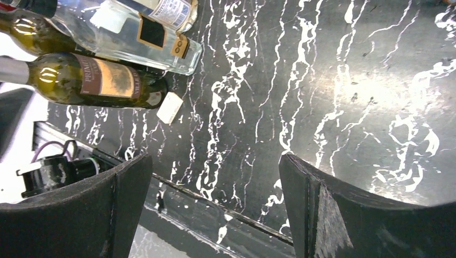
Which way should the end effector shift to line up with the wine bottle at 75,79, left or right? left
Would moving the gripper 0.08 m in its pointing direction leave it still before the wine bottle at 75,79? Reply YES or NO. YES
